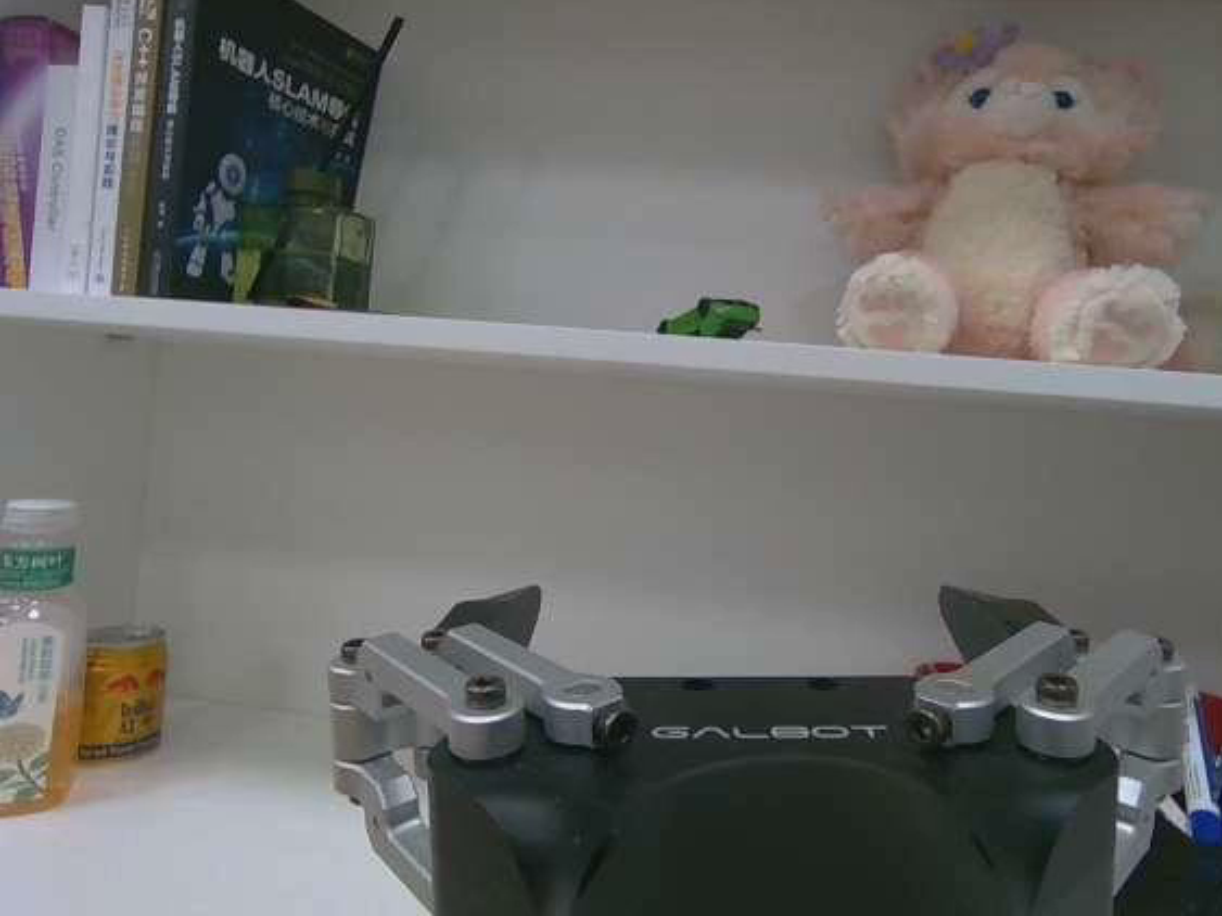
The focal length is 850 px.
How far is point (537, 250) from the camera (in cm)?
75.0
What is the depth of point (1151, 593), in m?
0.682
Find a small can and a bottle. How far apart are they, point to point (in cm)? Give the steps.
Small can: pixel (126, 656), depth ≈ 64.2 cm
Bottle: pixel (40, 611), depth ≈ 56.4 cm
Difference in the image plane ≈ 5.4 cm
Depth difference = 64.2 - 56.4 = 7.8 cm
Distance = √(difference in the image plane² + depth difference²) = √(5.4² + 7.8²) = 9.5 cm
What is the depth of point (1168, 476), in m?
0.682
